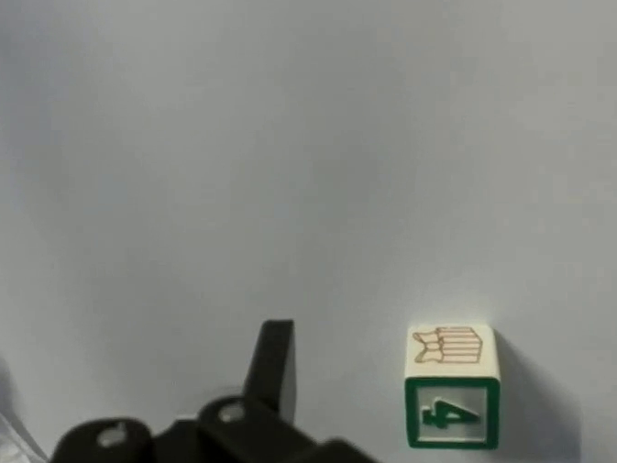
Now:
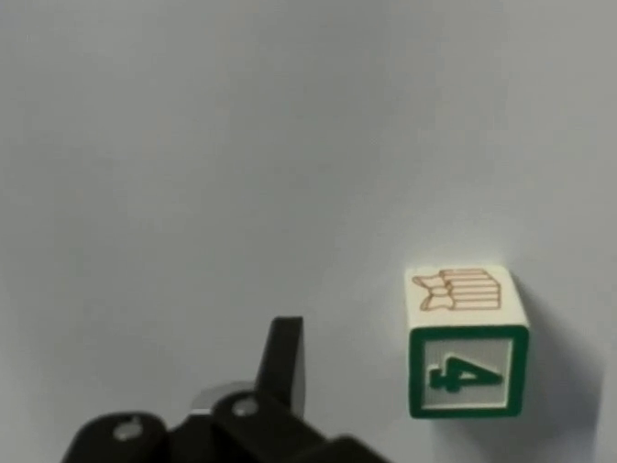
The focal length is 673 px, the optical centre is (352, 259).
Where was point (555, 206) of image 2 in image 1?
[528, 279]
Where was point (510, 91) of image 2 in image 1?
[486, 191]
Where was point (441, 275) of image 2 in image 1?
[436, 332]
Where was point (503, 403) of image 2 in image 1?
[483, 439]
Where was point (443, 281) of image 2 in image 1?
[437, 337]
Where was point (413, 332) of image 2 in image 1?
[408, 380]
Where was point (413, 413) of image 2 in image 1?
[411, 443]
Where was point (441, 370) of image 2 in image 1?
[431, 411]
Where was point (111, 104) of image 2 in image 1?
[181, 199]
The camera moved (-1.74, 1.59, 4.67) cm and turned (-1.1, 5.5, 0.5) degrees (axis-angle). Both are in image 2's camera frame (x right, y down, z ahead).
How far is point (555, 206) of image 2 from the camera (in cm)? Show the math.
Match in image 1: (528, 279)
Lens distortion: small
Without the rotation = (528, 279) rotated by (1.1, -5.5, -0.5) degrees = (461, 265)
Parallax in x = 461 − 555 = -94 px
Pixels from centre = 461 − 352 = 109 px
Depth = (focal length × move right − pixels from centre × move ahead) / parallax = (673 × (-1.74) − 109 × 4.67) / (-94) = (-1171.02 − 509.03) / (-94) = -1680.05 / (-94) = 17.9 cm
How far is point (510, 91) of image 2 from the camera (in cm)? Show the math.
Match in image 1: (486, 191)
Lens distortion: small
Without the rotation = (486, 191) rotated by (1.1, -5.5, -0.5) degrees = (419, 178)
Parallax in x = 419 − 510 = -91 px
Pixels from centre = 419 − 352 = 67 px
Depth = (focal length × move right − pixels from centre × move ahead) / parallax = (673 × (-1.74) − 67 × 4.67) / (-91) = (-1171.02 − 312.89) / (-91) = -1483.91 / (-91) = 16.3 cm
